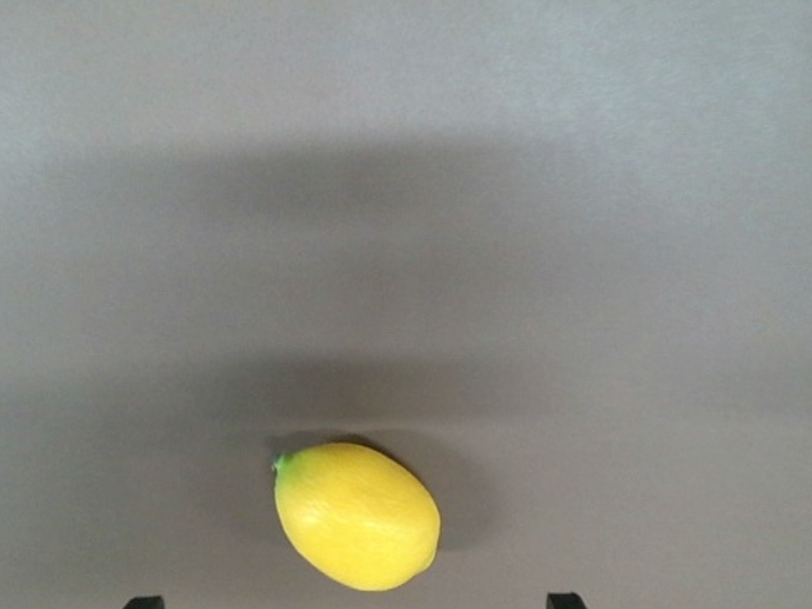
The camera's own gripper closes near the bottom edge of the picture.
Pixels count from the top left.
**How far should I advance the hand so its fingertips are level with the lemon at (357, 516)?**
Still 12 centimeters.

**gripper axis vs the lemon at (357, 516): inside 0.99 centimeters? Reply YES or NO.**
NO

